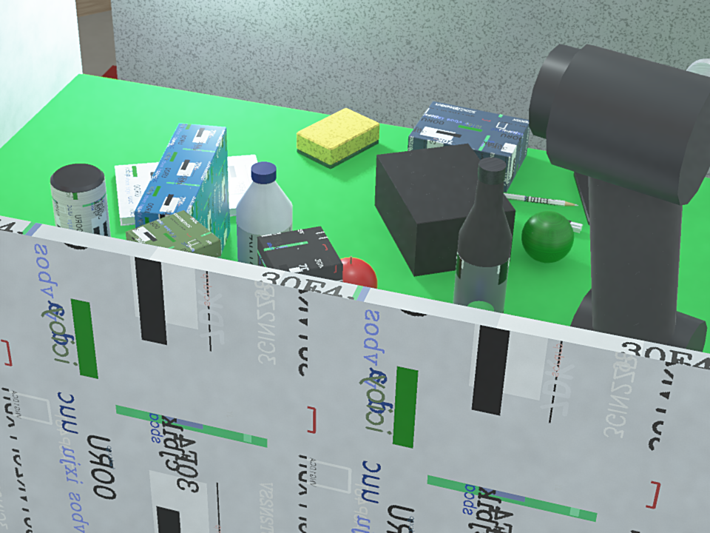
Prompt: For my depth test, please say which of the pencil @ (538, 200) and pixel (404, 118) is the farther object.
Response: Pixel (404, 118).

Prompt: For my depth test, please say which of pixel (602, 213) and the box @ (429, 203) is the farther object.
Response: The box @ (429, 203).

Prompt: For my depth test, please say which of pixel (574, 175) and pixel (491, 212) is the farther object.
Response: Pixel (574, 175).

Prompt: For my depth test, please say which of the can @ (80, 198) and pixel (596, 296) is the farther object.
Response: The can @ (80, 198).

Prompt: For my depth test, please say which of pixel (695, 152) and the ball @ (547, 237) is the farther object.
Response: The ball @ (547, 237).

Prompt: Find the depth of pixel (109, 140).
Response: Depth: 1.91 meters.

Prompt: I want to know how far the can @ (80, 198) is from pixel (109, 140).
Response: Around 0.35 meters, point to point.

